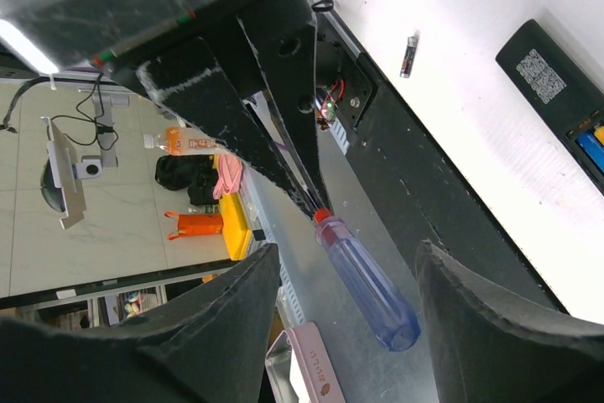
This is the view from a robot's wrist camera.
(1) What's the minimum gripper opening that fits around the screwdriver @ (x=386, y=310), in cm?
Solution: 1.4 cm.
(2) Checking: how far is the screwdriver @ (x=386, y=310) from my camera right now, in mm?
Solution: 114 mm.
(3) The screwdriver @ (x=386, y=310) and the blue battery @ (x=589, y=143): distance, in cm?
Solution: 21.9 cm.
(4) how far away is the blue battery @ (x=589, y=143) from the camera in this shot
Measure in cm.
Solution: 25.0 cm.
